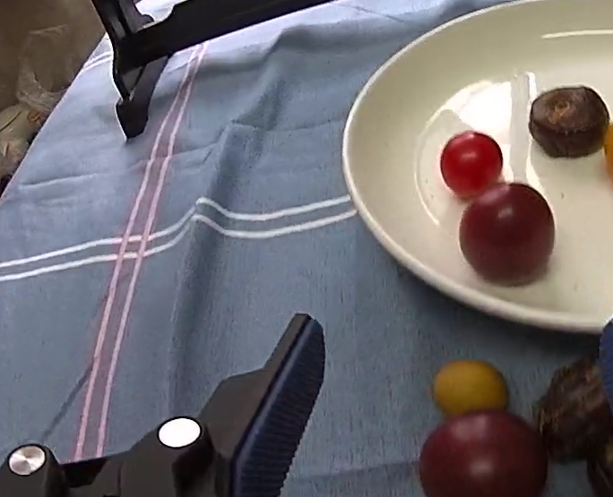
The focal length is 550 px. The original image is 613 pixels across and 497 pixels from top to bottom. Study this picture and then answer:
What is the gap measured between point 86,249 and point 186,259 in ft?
0.331

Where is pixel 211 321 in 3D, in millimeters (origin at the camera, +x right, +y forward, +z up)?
(-46, 258, -34)

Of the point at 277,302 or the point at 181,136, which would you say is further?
the point at 181,136

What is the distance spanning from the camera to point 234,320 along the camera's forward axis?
259 millimetres

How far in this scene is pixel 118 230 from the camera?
339mm

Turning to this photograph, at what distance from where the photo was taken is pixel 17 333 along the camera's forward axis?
1.000 feet

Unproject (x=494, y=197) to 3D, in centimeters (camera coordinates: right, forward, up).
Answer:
(7.1, 20.1, 1.9)

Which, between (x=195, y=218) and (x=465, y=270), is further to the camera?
(x=195, y=218)

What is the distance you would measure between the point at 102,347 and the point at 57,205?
153 mm

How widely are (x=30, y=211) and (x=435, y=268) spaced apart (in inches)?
12.59

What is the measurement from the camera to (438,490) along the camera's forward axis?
0.497 feet

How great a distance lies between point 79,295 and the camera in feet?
1.020

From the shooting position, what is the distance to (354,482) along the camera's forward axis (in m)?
0.189

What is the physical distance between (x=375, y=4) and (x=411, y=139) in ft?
0.745

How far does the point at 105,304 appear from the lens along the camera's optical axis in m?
0.299

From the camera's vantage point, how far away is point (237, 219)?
0.307 metres

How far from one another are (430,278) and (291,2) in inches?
12.65

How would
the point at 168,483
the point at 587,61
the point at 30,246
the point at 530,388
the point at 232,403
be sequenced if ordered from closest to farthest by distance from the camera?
the point at 168,483 < the point at 232,403 < the point at 530,388 < the point at 587,61 < the point at 30,246

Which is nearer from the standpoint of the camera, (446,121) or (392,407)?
(392,407)

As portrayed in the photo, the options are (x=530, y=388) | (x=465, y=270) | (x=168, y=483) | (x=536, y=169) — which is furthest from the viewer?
(x=536, y=169)

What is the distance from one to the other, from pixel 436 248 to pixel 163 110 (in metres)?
0.291

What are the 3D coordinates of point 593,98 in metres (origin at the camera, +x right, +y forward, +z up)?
(0.140, 0.239, 0.075)

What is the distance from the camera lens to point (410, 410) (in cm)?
20.0
